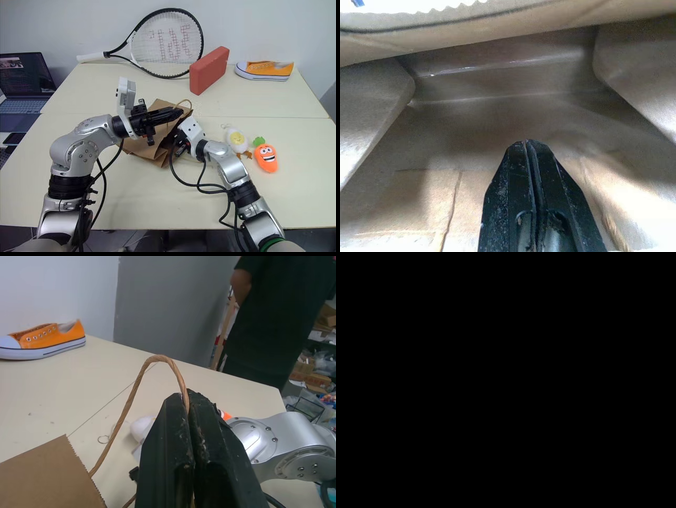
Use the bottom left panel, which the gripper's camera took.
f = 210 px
[request] For this image, is the spot at (188,413) less than 4 inches away from the camera?
[reply] yes
[request] Please report the distance between the lens and the spot at (32,411). [inches]
[reply] 14
[request] What depth does the camera see the spot at (84,436) at? [inches]
[reply] 13
[request] Compare the spot at (320,450) with the spot at (96,401): which one is closer to the camera?
[reply] spot at (320,450)
